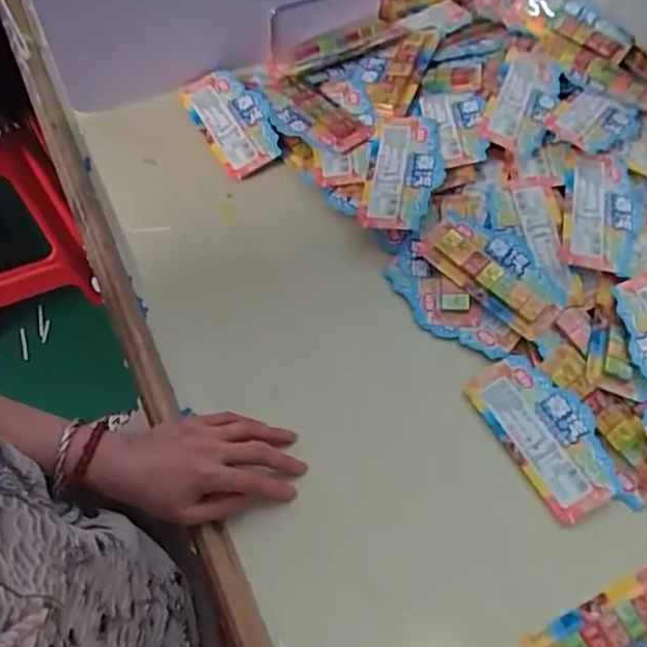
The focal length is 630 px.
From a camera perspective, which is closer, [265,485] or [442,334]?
[265,485]

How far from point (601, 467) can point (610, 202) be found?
268 mm

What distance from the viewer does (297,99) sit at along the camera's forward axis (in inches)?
28.78

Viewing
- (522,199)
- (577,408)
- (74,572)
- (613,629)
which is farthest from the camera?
(522,199)

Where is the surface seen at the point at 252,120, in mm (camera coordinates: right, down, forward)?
(-81, -231, 718)

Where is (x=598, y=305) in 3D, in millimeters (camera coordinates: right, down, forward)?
(266, -18, 613)

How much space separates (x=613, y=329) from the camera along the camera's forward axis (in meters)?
0.599

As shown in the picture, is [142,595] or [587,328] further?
[587,328]

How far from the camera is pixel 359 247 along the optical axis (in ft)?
2.166

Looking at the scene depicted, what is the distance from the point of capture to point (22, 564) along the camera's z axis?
0.276m

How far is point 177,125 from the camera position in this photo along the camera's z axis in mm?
726

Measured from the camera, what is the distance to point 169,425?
21.34 inches

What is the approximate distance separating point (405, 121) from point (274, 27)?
21.6cm

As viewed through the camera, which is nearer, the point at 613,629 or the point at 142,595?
the point at 142,595

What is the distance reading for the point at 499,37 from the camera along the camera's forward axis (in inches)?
30.47

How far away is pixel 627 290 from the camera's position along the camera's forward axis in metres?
0.602

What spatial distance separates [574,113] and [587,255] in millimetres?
166

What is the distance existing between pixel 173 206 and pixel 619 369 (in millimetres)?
474

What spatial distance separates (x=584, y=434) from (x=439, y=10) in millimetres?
560

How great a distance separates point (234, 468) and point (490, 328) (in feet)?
0.920

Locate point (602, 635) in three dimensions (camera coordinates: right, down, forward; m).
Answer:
(0.218, 0.243, 0.498)

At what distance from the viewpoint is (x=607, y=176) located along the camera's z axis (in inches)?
26.01

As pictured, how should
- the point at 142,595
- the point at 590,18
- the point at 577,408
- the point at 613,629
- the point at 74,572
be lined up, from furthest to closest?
the point at 590,18, the point at 577,408, the point at 613,629, the point at 142,595, the point at 74,572
